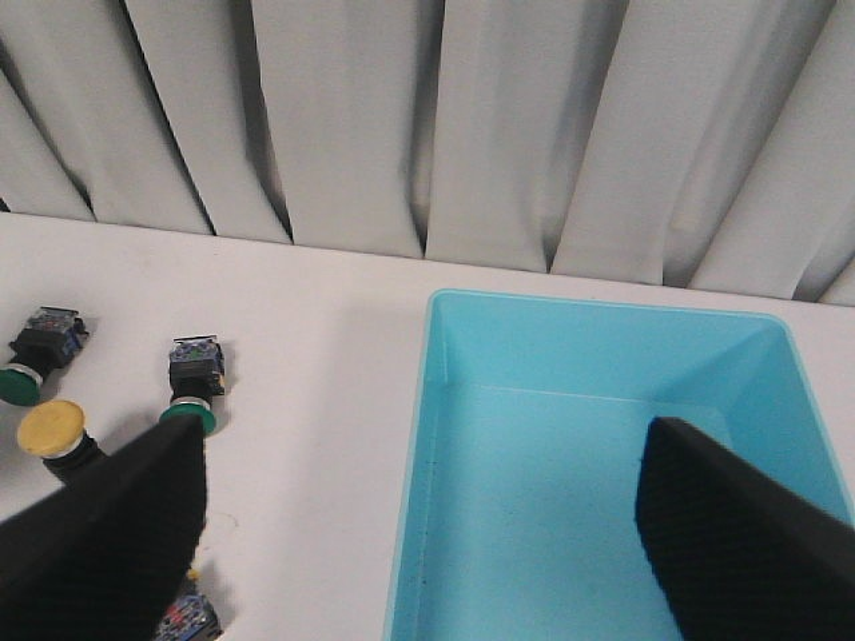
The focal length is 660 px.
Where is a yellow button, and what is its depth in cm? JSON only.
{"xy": [51, 428], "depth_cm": 40.9}
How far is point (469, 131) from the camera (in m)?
0.48
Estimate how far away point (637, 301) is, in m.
0.59
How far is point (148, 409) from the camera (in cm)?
51.1
